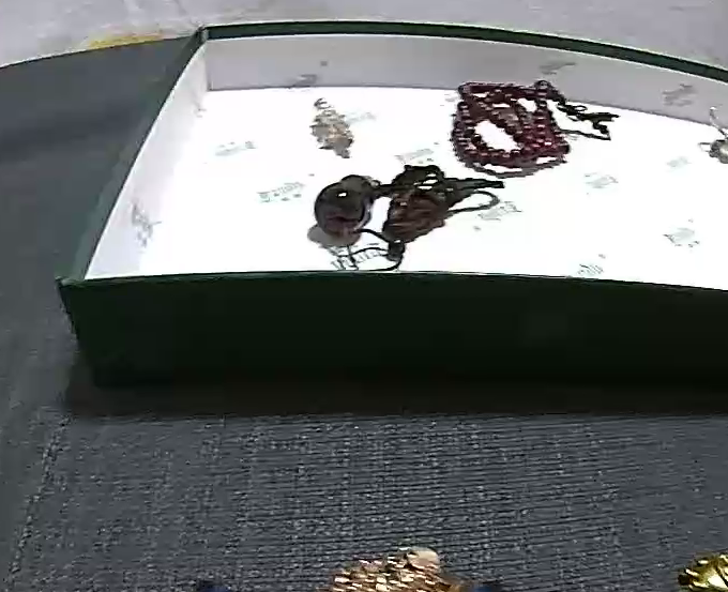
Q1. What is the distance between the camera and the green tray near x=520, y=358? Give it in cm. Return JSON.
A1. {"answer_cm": 15.9}

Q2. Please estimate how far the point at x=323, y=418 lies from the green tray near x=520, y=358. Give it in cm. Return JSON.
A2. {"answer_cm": 5.0}

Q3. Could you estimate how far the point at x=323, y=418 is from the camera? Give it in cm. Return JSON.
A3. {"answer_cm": 15.7}

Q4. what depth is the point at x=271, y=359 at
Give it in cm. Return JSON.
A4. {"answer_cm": 15.7}

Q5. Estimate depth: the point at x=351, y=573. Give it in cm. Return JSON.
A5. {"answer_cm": 12.3}

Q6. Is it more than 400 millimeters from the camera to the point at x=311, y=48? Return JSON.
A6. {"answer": false}

